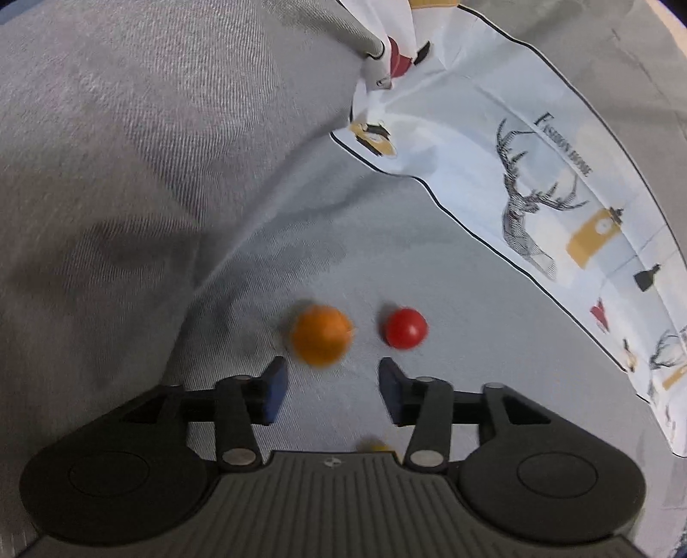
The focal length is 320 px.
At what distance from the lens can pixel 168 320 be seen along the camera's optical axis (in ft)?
0.48

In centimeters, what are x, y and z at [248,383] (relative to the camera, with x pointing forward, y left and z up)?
(9.9, 2.9, -3.1)

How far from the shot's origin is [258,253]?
235mm

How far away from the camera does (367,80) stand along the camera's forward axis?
0.23 m

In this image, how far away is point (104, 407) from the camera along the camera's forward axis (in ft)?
0.29

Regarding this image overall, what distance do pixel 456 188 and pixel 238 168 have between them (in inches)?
12.25

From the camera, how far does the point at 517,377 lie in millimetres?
290

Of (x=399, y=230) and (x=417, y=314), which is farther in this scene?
(x=399, y=230)

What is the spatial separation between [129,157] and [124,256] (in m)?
0.03

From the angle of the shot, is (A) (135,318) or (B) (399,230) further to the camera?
(B) (399,230)

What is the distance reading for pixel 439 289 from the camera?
0.28 meters

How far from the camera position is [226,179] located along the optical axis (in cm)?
10.8

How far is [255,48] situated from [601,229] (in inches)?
21.74

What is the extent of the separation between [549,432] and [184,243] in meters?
0.13

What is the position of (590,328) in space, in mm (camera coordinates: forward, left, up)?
(389, -408, -65)

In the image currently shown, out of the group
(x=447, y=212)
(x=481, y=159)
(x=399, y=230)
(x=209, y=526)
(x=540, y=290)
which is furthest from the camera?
(x=481, y=159)

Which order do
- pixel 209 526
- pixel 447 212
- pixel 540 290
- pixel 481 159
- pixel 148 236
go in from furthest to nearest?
1. pixel 481 159
2. pixel 540 290
3. pixel 447 212
4. pixel 148 236
5. pixel 209 526

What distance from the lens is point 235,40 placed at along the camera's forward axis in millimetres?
89

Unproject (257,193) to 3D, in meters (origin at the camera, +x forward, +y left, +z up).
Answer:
(0.138, 0.036, 0.043)

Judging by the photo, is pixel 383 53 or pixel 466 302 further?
pixel 466 302

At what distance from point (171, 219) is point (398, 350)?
0.654 feet

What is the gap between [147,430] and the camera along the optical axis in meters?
0.06

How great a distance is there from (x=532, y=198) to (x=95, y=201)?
51.1 centimetres
